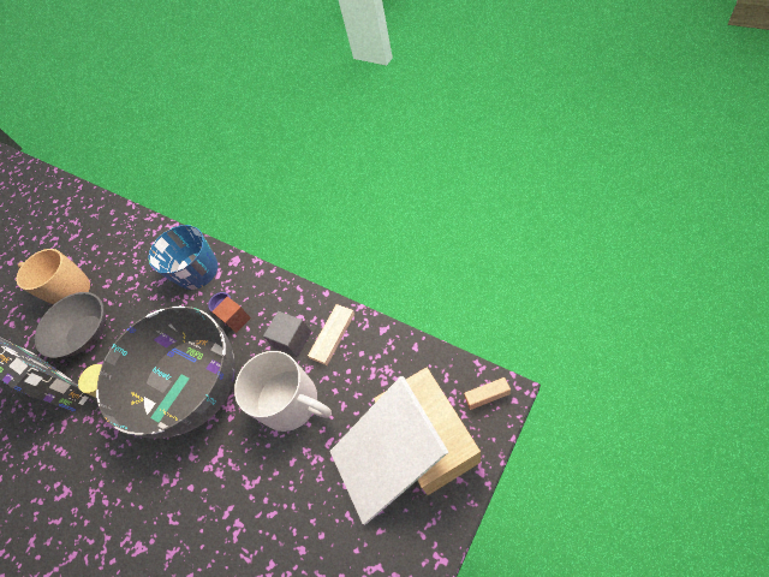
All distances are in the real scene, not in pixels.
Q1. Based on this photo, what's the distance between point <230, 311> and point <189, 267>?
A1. 3.8 inches

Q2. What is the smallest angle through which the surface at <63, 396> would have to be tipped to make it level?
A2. 90 degrees

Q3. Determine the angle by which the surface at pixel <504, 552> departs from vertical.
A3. 90 degrees

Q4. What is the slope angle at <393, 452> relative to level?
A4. 39 degrees

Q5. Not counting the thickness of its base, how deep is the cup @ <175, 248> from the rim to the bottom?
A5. 2.4 inches

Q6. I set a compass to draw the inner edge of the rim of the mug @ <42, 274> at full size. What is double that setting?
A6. 2.8 inches

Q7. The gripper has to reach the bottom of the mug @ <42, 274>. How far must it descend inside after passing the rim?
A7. 2.5 inches

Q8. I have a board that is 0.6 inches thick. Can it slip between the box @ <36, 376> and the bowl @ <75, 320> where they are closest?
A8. No

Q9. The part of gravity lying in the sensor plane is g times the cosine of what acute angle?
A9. 58 degrees

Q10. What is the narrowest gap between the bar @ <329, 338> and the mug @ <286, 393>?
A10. 0.9 inches

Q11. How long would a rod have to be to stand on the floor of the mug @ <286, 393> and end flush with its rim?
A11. 2.6 inches

